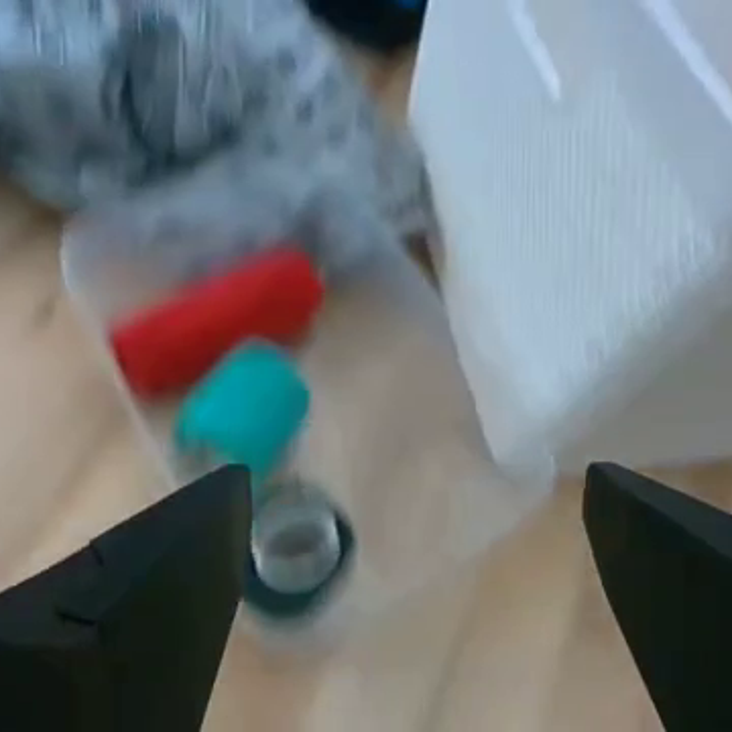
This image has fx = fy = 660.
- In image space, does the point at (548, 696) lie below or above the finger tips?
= below
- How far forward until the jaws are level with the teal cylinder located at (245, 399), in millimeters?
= 170
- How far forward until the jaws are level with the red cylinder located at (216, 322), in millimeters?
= 211
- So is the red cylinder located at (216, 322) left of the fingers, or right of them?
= left
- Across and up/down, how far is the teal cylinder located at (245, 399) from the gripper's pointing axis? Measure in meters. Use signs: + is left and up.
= [0.06, -0.05]
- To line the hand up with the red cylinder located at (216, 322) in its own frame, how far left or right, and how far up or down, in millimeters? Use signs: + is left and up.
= [82, -31]
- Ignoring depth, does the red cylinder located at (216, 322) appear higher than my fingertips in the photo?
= yes
